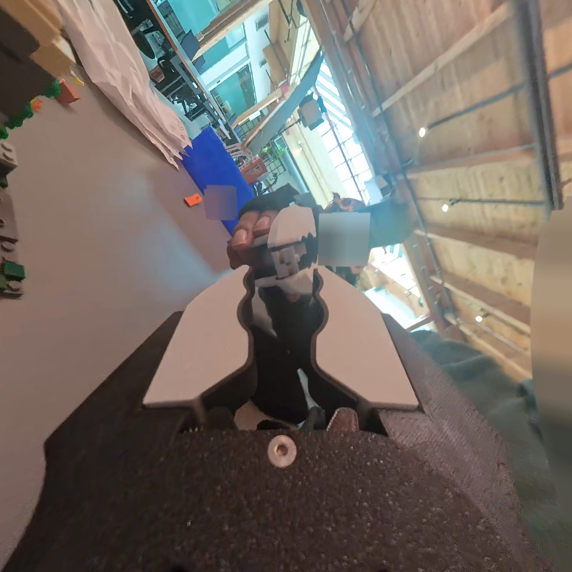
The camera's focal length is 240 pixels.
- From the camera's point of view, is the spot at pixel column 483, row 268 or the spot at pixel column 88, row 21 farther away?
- The spot at pixel column 483, row 268
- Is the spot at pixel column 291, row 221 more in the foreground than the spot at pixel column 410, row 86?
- Yes
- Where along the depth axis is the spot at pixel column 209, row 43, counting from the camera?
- Approx. 4.12 m
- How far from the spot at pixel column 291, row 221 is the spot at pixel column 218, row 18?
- Approx. 5.90 m
